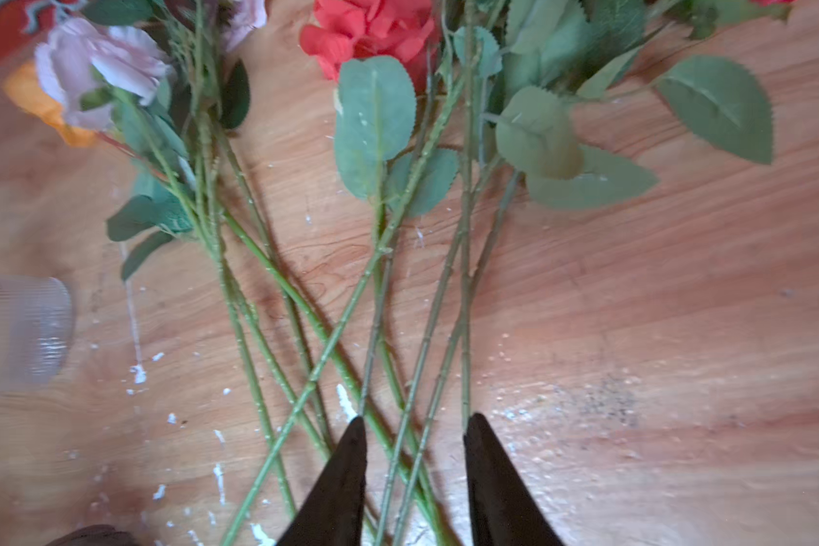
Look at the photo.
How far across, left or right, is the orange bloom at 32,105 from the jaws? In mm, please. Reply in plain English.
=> 298 mm to the left to line up with the orange bloom at 32,105.
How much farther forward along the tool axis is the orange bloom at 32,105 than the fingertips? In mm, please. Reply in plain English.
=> Around 215 mm forward.
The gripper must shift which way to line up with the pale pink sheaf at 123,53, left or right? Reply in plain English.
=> My answer: left.
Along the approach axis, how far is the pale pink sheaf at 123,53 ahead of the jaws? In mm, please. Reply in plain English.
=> Roughly 194 mm ahead of the tips.
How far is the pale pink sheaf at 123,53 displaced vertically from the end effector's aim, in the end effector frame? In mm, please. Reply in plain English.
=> Approximately 97 mm up.
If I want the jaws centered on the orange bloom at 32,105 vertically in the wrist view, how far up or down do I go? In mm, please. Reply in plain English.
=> Approximately 64 mm up.
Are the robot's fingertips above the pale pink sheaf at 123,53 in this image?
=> No.
